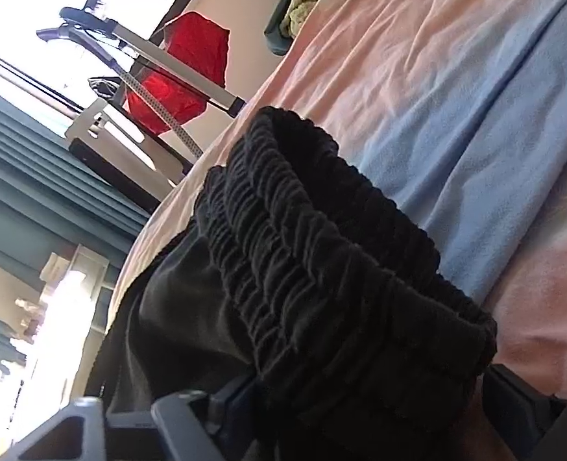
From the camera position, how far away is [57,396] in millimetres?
1431

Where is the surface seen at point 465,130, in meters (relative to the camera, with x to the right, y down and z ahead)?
(0.103, -0.059, 0.263)

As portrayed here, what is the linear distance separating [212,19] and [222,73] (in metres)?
0.44

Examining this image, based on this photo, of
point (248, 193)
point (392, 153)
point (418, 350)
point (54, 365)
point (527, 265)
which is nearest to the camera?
point (418, 350)

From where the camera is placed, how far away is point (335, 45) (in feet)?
1.74

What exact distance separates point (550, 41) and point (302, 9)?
132.4 cm

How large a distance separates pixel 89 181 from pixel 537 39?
1.96 metres

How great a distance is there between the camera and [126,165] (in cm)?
122.4

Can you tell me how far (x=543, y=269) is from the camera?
0.17 metres

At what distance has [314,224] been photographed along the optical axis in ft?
0.39

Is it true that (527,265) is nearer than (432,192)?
Yes

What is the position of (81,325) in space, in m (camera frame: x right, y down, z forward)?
(-0.786, 0.344, 1.725)

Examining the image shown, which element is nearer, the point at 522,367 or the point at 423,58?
the point at 522,367

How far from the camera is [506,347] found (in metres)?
0.17

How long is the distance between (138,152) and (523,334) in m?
1.31

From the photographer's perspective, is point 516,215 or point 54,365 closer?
point 516,215

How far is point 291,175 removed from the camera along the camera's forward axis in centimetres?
13.6

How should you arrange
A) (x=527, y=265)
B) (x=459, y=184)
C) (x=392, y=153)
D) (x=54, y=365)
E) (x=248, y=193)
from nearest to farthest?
1. (x=248, y=193)
2. (x=527, y=265)
3. (x=459, y=184)
4. (x=392, y=153)
5. (x=54, y=365)

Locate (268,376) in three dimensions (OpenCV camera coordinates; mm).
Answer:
(-4, 36, 118)

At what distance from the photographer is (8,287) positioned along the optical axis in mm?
2076

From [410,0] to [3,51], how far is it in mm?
2165

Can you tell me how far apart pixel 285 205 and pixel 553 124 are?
0.15 meters

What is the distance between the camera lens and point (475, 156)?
245 mm
